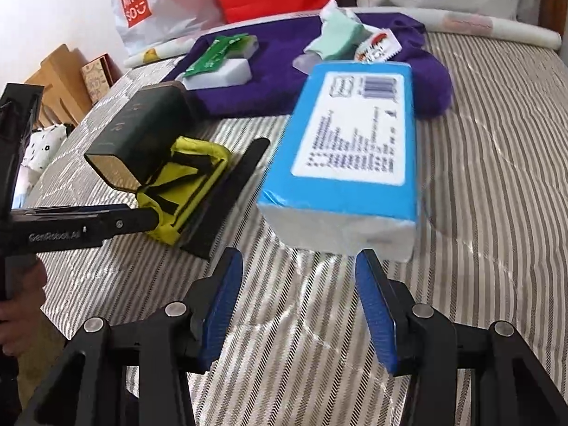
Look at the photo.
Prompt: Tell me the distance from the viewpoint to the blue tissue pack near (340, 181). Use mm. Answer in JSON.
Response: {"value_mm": 153}

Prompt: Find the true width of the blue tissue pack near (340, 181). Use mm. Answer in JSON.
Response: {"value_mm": 85}

